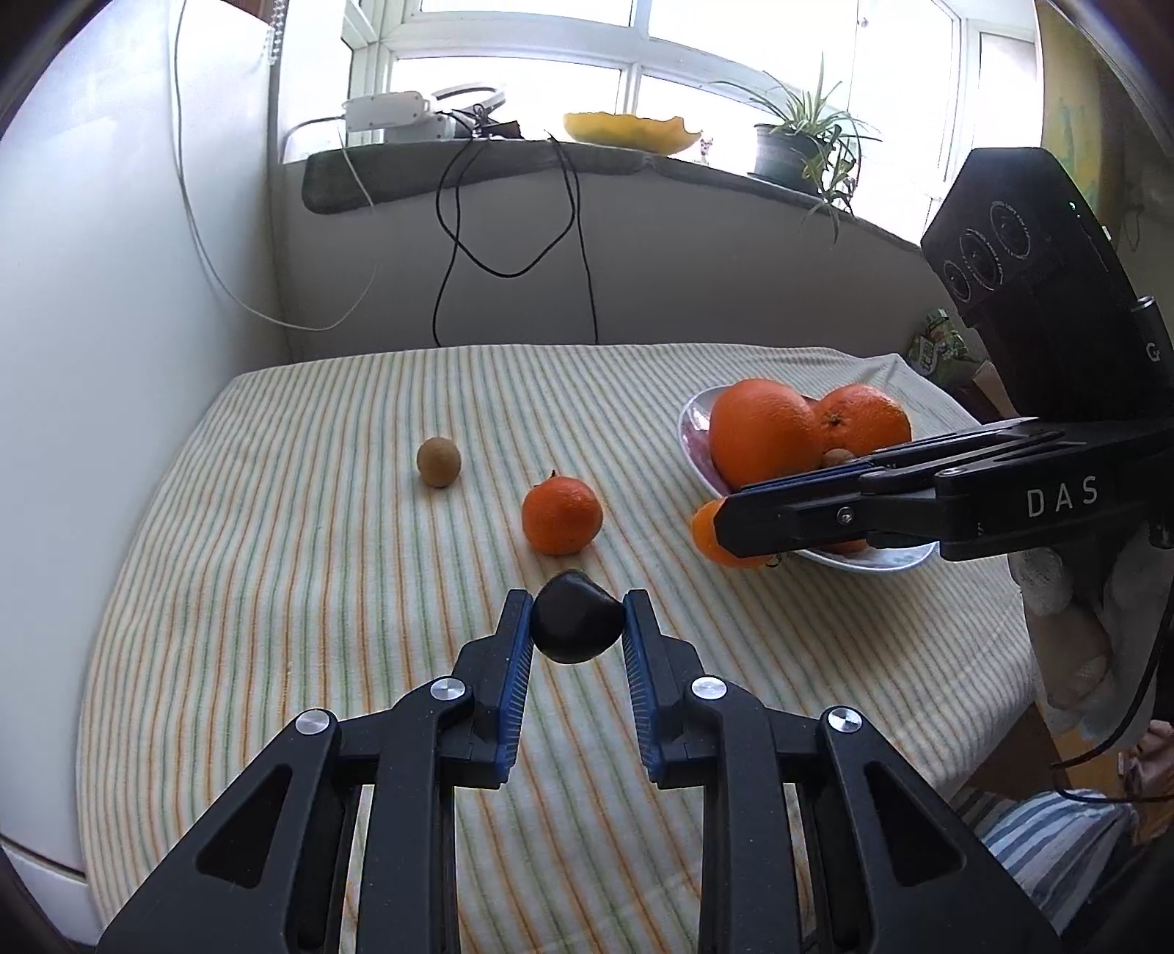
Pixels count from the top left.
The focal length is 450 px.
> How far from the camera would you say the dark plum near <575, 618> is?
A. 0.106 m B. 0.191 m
A
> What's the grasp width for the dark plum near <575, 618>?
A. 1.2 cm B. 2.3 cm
B
